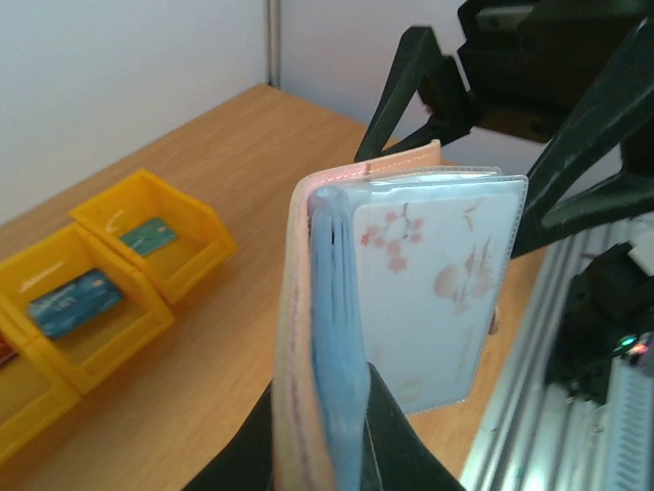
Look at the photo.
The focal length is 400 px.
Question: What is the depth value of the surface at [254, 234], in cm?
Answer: Around 61.9 centimetres.

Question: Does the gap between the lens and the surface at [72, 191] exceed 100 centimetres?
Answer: no

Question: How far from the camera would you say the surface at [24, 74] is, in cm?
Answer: Maybe 52.9 centimetres.

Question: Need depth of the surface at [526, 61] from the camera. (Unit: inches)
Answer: I'd say 6.9 inches.

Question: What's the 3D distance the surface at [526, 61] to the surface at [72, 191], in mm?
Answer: It's about 691 millimetres.

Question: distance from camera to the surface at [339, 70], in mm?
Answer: The surface at [339, 70] sits about 851 millimetres away.

